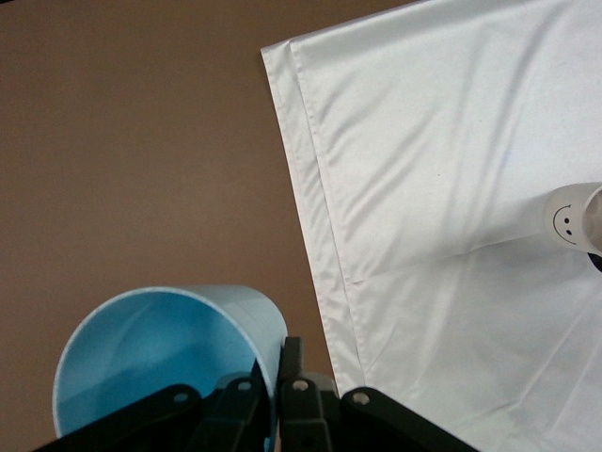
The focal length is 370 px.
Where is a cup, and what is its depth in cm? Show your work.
Location: (574, 207)
Opposite edges: (572, 185), (572, 248)
Size in the image = 248 − 185 = 63 px
Real size ≈ 7.9 cm
Depth = focal length × real size ÷ size in the image = 370 × 7.9 ÷ 63 = 46.4 cm
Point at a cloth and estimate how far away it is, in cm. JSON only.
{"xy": [435, 118], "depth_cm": 49.6}
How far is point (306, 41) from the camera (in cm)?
49.7
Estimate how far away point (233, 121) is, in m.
0.520
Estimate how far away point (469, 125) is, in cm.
49.3
